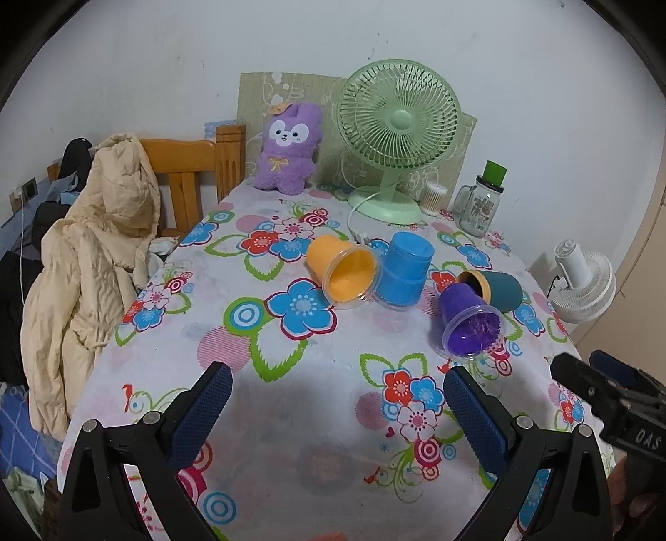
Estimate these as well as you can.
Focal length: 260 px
Question: When the green desk fan is pulled away from the purple plush rabbit, which side of the green desk fan goes last, right or left?
Answer: Left.

Question: If the purple plush rabbit and the green desk fan traded places, would the green desk fan end up to the right or left of the purple plush rabbit?
Answer: Left.

Question: With y measured upward from the image's bottom edge, which of the orange cup or the green desk fan comes first when sorting by y descending?
Answer: The green desk fan.

Question: Viewing this photo on a small screen that starts at the top and scrolls down, which of the green desk fan or the orange cup comes into view first?
Answer: The green desk fan.

